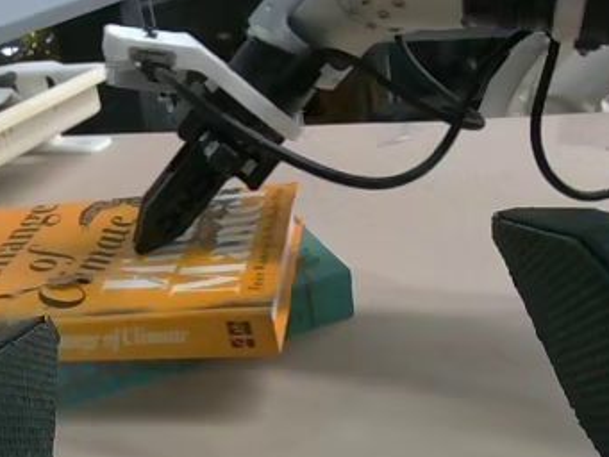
Question: Which of these two is further from the camera: point x=41, y=122, point x=270, y=122?
Answer: Point x=41, y=122.

Question: Which of these two is further from the camera: the teal-green book near x=320, y=282, point x=259, y=425?
Answer: The teal-green book near x=320, y=282.

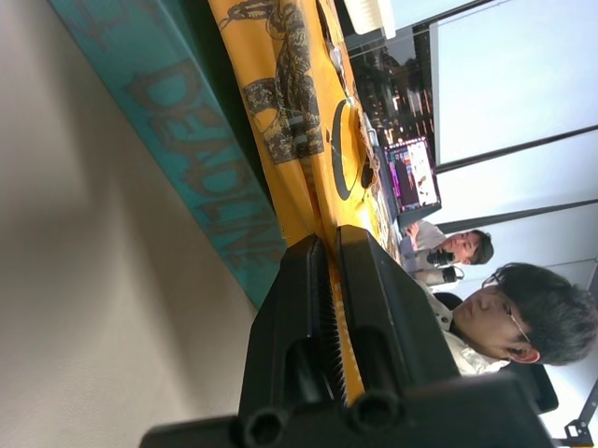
Question: Which of these two is further from the camera: point x=121, y=275, the orange cover near x=308, y=178?
Answer: Point x=121, y=275.

Question: Which of these two is further from the camera: point x=175, y=320, point x=58, y=49?
Answer: Point x=175, y=320.

